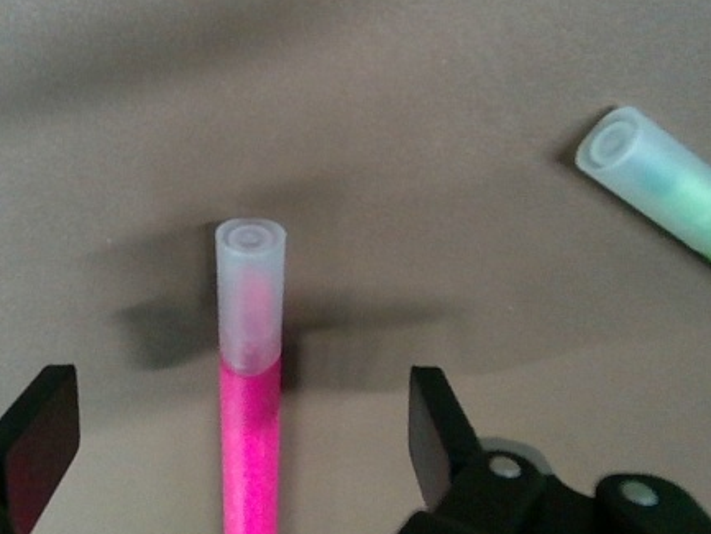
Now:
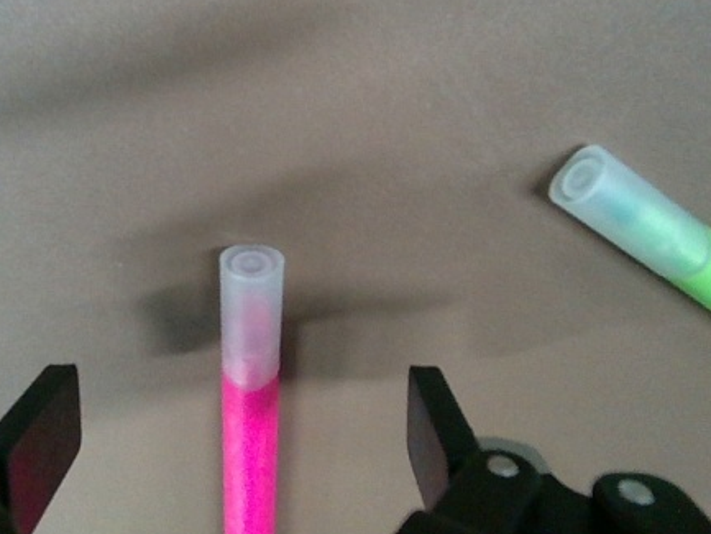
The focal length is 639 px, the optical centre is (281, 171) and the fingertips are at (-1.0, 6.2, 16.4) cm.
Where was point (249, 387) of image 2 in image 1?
[249, 372]
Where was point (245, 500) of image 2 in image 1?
[246, 489]
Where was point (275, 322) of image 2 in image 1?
[275, 303]
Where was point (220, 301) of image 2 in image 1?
[217, 284]
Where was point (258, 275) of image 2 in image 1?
[257, 250]
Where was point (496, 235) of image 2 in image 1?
[517, 209]
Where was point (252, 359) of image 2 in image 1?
[251, 341]
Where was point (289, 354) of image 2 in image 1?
[291, 362]
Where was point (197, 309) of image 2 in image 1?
[194, 315]
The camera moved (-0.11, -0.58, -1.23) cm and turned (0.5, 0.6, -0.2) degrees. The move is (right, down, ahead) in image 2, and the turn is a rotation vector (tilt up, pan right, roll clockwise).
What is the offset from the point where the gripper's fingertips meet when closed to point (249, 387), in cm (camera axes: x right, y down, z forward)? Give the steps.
In image 1: (249, 372)
Lens distortion: small
With the camera's turn undone = (249, 372) rotated by (-0.5, -0.6, 0.2) degrees = (241, 378)
Shift in y = 378 - 387 = -9 px, too small to triangulate
Depth by eye ≈ 16.6 cm
Right of the camera = (x - centre x) × depth / focal length = (249 - 281) × 16.6 / 639 = -0.8 cm
Down from the camera = (y - centre y) × depth / focal length = (387 - 171) × 16.6 / 639 = 5.6 cm
From the fingertips = (right, down, depth) - fingertips = (-0.8, 5.6, 16.6) - (-1.0, 6.2, 16.4) = (0.2, -0.6, 0.2) cm
Between the fingers? yes
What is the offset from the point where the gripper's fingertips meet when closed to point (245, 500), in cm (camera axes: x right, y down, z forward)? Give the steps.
In image 1: (246, 489)
Lens distortion: small
With the camera's turn undone = (246, 489) rotated by (-0.5, -0.6, 0.2) degrees = (238, 496)
Shift in x = 238 - 245 = -7 px, too small to triangulate
Depth by eye ≈ 18.7 cm
Right of the camera = (x - centre x) × depth / focal length = (245 - 281) × 18.7 / 639 = -1.1 cm
Down from the camera = (y - centre y) × depth / focal length = (500 - 171) × 18.7 / 639 = 9.6 cm
From the fingertips = (right, down, depth) - fingertips = (-1.1, 9.6, 18.7) - (-1.0, 6.2, 16.4) = (-0.1, 3.4, 2.3) cm
Between the fingers? no
